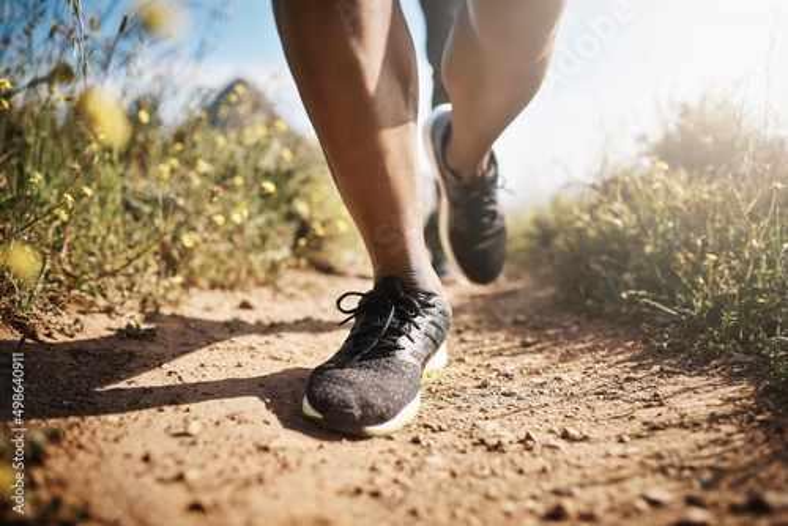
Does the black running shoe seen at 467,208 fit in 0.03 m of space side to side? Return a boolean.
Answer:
False
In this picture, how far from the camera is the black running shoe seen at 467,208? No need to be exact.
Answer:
I'd say 0.77 m.
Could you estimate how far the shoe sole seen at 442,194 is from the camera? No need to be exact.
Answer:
Somewhere near 0.82 m.
